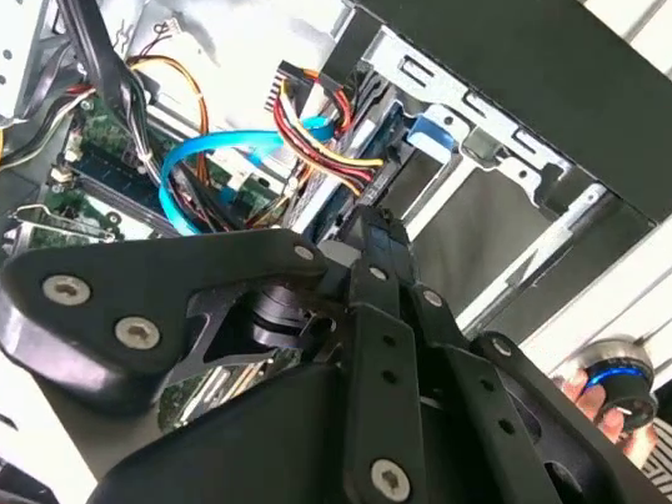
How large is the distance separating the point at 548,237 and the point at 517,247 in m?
0.051

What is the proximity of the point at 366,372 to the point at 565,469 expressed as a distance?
0.168ft

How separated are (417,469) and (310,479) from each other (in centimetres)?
1.5

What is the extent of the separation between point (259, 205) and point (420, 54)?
21.8cm

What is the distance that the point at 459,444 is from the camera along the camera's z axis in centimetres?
8.4

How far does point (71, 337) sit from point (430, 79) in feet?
0.440

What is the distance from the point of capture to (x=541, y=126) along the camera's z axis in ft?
0.529

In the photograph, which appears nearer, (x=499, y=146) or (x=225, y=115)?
(x=499, y=146)

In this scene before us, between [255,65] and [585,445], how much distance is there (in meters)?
0.298

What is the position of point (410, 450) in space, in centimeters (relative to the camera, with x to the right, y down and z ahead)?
(1.0, 2.8, 6.8)

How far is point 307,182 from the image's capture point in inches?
10.88

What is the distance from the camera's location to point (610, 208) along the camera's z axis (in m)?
0.177

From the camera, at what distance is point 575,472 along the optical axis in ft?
0.312

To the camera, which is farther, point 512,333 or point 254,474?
point 512,333

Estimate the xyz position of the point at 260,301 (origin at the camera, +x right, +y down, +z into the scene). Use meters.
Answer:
(-0.016, 0.011, 0.106)

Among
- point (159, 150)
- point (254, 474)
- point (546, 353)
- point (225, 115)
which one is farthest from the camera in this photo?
point (546, 353)

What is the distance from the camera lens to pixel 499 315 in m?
0.202

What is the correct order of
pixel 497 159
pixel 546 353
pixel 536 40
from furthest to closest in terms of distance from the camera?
1. pixel 546 353
2. pixel 497 159
3. pixel 536 40

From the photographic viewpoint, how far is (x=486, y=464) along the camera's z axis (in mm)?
75

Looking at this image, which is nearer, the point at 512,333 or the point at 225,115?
the point at 512,333

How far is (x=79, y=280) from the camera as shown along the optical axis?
7.4cm

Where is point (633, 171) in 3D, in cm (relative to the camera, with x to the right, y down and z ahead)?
(10.1, -2.7, 16.7)

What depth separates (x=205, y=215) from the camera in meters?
0.292
